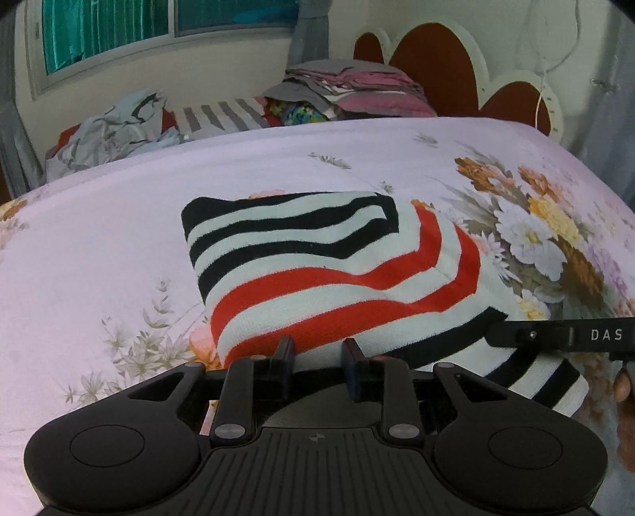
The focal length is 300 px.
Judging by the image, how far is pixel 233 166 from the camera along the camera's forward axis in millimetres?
362

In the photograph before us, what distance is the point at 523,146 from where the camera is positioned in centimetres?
55.8

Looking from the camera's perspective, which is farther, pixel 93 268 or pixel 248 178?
pixel 248 178

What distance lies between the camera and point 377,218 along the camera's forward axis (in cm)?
24.3

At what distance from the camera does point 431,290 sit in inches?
7.86

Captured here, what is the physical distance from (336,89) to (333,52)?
97.6cm

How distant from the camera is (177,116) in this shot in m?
1.277

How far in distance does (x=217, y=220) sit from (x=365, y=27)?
1.939 m

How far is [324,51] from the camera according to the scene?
57.86 inches

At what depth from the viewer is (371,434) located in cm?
6.2

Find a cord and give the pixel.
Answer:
(543, 75)

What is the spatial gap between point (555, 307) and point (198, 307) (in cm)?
36.0

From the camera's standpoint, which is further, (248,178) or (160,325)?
(248,178)

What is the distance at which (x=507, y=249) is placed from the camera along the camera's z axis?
0.309 m

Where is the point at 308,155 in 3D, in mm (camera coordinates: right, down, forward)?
(-16, -171, 397)

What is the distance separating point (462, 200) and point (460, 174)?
0.078 m

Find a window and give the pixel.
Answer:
[166, 24]

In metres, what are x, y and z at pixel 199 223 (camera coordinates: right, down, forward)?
(-0.101, -0.045, 0.233)

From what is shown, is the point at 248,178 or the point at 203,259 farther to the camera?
the point at 248,178
